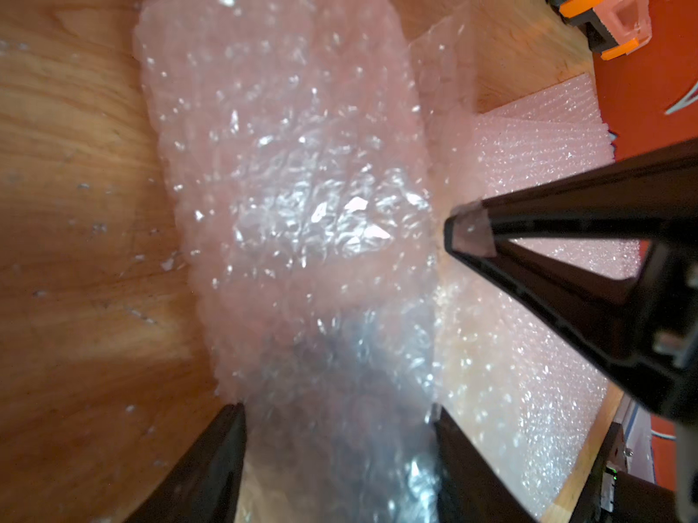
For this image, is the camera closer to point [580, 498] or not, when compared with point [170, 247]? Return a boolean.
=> False
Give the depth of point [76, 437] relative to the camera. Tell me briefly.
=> Estimated at 3.1 in.
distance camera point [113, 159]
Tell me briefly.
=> 3.3 in.
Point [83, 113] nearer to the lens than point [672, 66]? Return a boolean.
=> True
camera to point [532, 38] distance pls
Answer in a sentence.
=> It's roughly 11.9 in from the lens.
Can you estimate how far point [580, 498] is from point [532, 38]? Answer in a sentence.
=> The distance is about 18.1 in.
